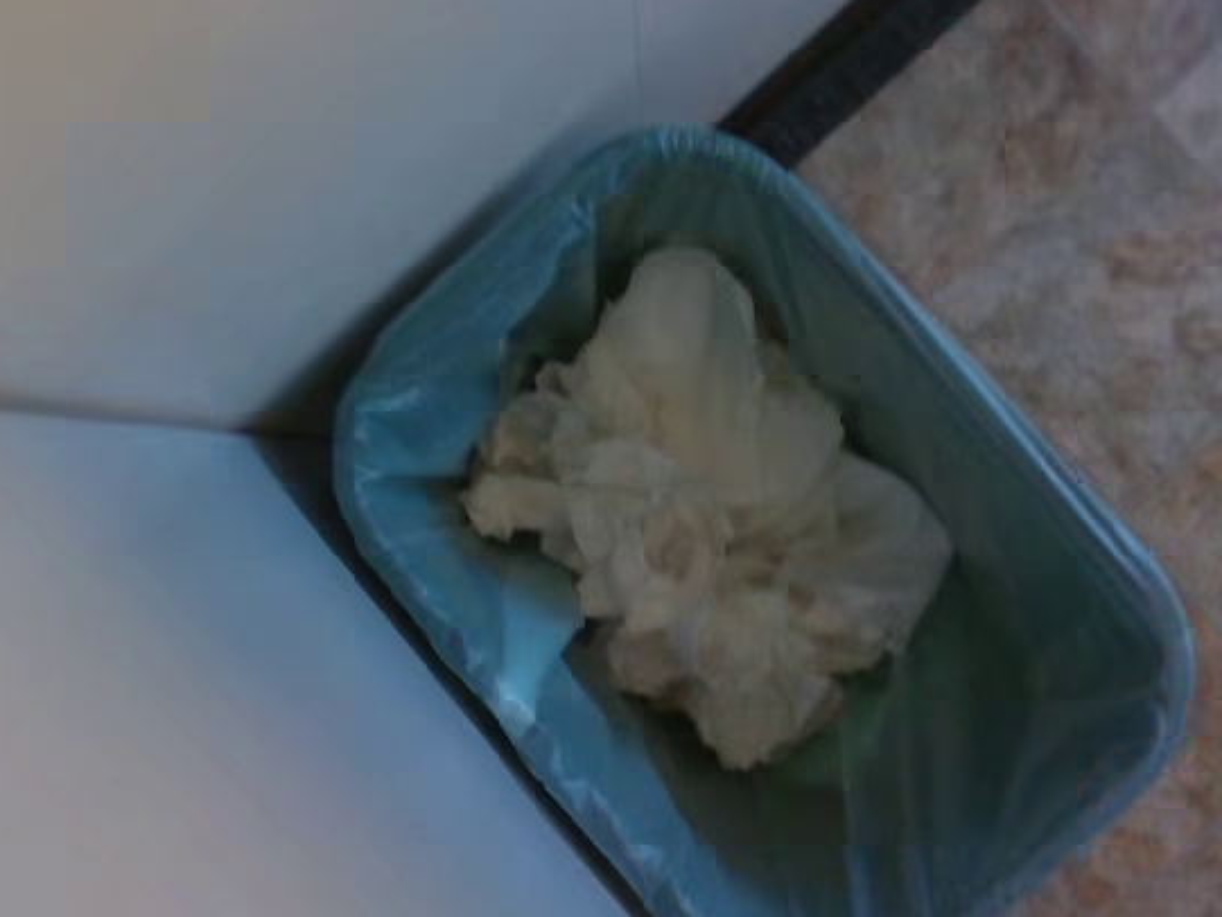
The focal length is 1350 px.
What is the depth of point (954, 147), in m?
0.997
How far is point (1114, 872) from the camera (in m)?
0.953
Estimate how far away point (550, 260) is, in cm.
64.4
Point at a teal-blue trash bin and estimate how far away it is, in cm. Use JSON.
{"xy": [974, 760], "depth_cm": 74.5}
